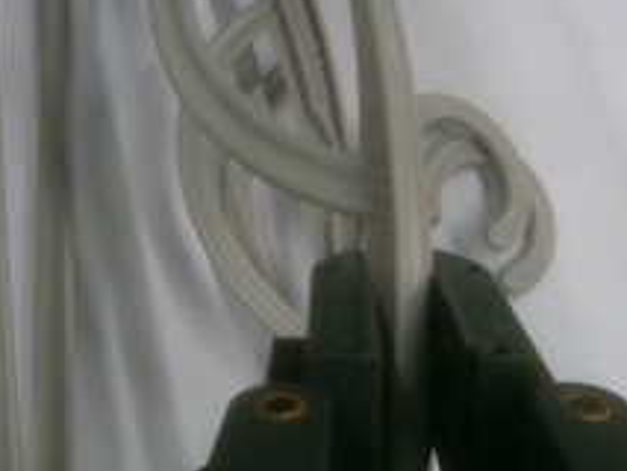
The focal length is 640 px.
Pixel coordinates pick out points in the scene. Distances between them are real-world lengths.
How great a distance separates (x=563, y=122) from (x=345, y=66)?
0.100 m

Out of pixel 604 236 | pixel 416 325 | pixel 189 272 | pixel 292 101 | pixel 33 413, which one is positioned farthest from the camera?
pixel 604 236

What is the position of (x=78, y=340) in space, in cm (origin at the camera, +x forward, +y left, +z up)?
(19.1, 6.9, -3.1)

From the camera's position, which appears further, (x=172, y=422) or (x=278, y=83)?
(x=278, y=83)

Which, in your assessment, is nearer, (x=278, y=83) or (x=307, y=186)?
(x=307, y=186)

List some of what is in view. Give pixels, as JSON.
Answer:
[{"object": "top hanger", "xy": [390, 154]}]

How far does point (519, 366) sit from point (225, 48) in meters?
0.186

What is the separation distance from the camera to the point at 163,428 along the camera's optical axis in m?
0.191

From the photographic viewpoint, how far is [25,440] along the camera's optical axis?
18.0cm

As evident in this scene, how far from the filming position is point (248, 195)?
0.215m

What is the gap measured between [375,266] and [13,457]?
0.137 m

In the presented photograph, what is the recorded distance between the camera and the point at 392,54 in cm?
9.4

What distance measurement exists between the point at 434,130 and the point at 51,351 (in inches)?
6.13

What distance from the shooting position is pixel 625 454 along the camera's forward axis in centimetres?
5.9

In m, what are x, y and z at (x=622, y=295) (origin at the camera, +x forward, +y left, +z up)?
(0.258, -0.128, -0.025)

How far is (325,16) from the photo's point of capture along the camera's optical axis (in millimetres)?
245

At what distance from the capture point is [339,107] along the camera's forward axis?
234mm

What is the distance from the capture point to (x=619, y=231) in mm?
267
